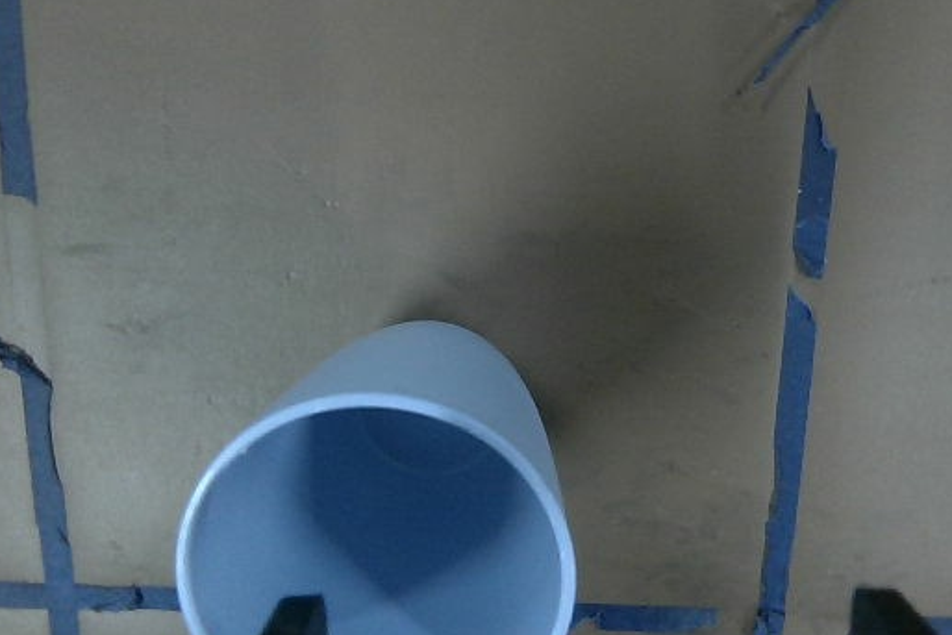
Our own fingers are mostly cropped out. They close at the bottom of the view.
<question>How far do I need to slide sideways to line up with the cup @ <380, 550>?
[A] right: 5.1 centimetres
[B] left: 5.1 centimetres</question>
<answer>[B]</answer>
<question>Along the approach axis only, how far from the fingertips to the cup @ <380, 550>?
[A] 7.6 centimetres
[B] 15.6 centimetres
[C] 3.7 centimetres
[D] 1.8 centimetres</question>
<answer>[A]</answer>
